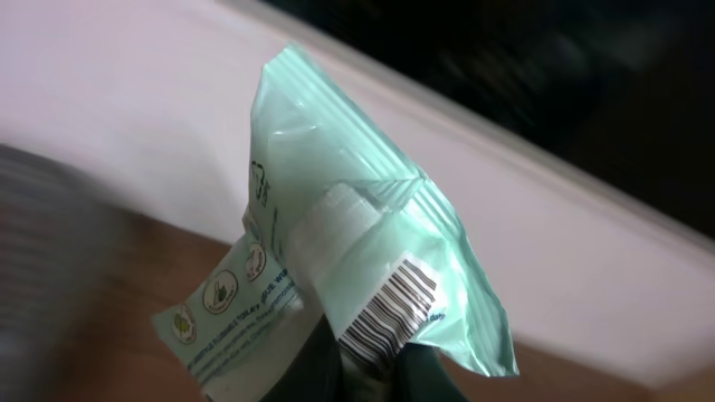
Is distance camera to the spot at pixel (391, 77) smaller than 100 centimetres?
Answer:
Yep
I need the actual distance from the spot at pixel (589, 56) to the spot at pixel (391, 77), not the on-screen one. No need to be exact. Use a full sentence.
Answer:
Measured point to point, the spot at pixel (589, 56) and the spot at pixel (391, 77) are 38 centimetres apart.
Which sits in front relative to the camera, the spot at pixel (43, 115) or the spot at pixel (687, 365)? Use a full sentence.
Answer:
The spot at pixel (43, 115) and the spot at pixel (687, 365) differ in depth, and the closer of them is the spot at pixel (43, 115).
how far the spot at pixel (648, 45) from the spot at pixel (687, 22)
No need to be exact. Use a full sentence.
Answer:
Going straight from the spot at pixel (648, 45) to the spot at pixel (687, 22) covers 6 centimetres.
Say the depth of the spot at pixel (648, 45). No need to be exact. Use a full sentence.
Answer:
The spot at pixel (648, 45) is at a depth of 60 centimetres.
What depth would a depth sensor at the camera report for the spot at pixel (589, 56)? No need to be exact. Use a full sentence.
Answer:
The range from the camera to the spot at pixel (589, 56) is 61 centimetres.
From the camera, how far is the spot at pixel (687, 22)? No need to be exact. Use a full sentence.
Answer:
In this image, the depth of the spot at pixel (687, 22) is roughly 59 centimetres.
